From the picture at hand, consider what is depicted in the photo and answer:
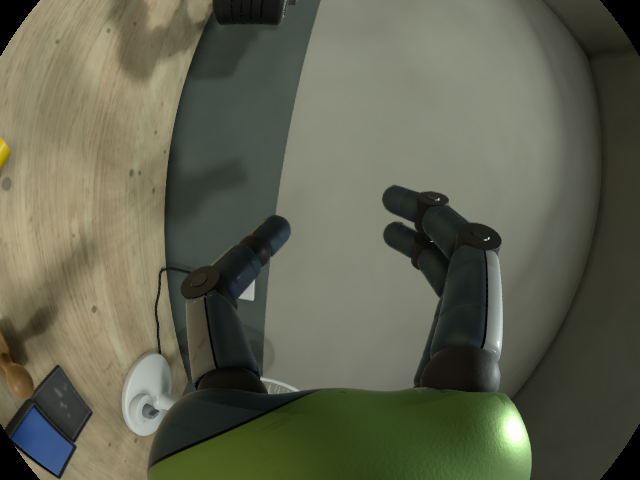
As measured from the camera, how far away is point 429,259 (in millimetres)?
96

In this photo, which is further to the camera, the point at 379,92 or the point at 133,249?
the point at 379,92

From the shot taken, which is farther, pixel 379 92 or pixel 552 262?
pixel 552 262

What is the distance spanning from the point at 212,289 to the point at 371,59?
50.5 centimetres

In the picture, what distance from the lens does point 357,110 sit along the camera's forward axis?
1.252ft

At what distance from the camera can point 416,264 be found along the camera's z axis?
0.110 meters

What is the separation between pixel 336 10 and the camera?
30.7cm

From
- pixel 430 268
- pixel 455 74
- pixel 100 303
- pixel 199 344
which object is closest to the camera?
pixel 199 344

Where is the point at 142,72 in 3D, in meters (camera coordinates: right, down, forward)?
(-0.282, -0.267, 0.199)

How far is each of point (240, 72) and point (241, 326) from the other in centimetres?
47.4

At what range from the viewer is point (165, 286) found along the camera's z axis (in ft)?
1.407

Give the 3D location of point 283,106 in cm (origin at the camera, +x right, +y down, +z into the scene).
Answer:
(-7.0, -25.5, 36.8)

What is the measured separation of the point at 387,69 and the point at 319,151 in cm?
24.4

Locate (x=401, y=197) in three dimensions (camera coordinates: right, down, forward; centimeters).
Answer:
(4.0, -2.1, 10.3)

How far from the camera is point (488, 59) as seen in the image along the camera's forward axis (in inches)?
13.52

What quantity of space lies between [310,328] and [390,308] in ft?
0.653

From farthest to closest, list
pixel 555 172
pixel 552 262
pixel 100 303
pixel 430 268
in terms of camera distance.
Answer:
pixel 552 262 > pixel 555 172 > pixel 100 303 > pixel 430 268

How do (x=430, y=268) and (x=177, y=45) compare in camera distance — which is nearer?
(x=430, y=268)

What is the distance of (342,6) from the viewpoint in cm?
30.4

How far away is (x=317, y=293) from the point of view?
477 mm

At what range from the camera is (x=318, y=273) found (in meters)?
0.465

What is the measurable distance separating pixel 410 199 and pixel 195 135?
442mm

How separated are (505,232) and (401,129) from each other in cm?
42.6
